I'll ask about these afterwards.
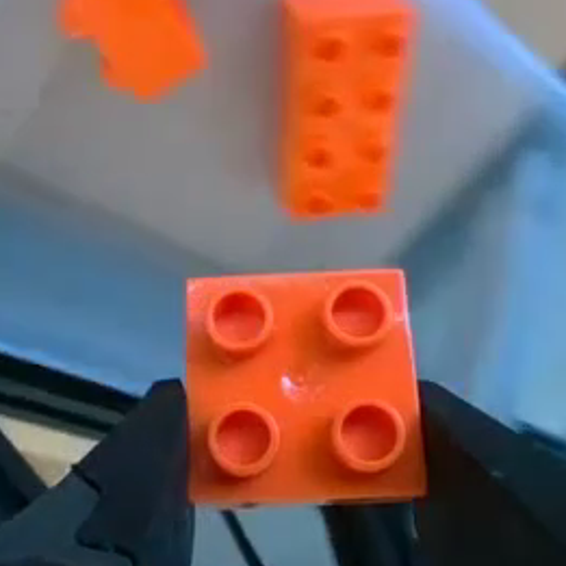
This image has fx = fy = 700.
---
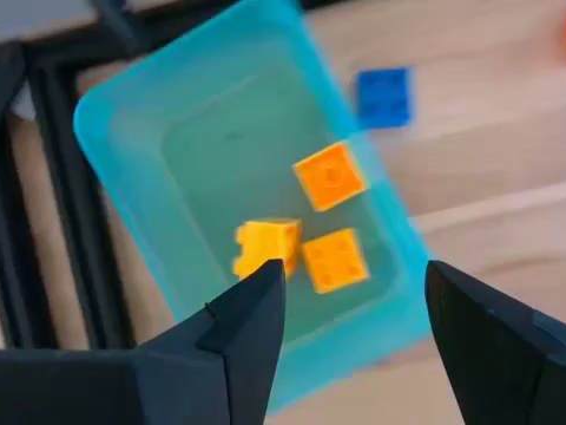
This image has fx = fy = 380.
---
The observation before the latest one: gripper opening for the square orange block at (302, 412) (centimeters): 3
